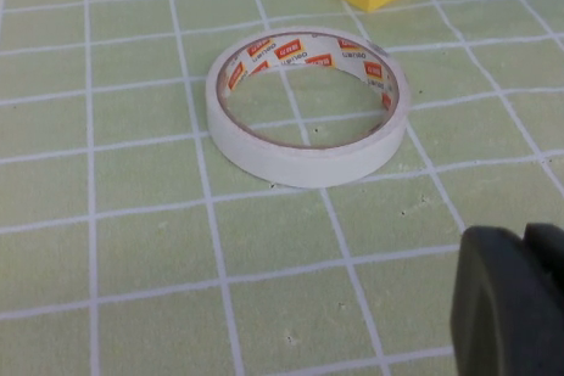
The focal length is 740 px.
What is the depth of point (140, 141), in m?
0.338
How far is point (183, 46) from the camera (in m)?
0.394
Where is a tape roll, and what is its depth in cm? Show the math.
Location: (294, 166)
Opposite edges: (207, 107), (409, 107)
Apparent size = 409 - 207 = 202 px
Actual size ~ 8.9 cm
Depth = focal length * actual size / apparent size = 740 * 8.9 / 202 = 32.6 cm
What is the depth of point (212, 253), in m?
0.289
